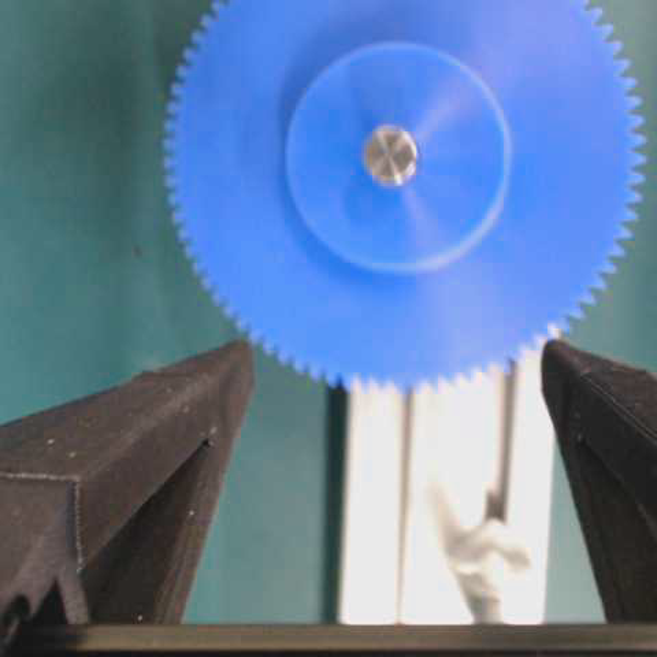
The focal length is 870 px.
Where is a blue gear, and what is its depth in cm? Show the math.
Location: (420, 281)
Endpoints: (171, 194), (635, 194)
Span in pixels = 635 - 171 = 464 px
Physical span: about 11.1 cm
Distance from the camera = focal length * physical span / span in pixels = 870 * 11.1 / 464 = 20.8 cm
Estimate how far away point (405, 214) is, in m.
0.201
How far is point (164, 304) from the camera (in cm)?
27.4
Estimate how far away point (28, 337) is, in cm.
27.6
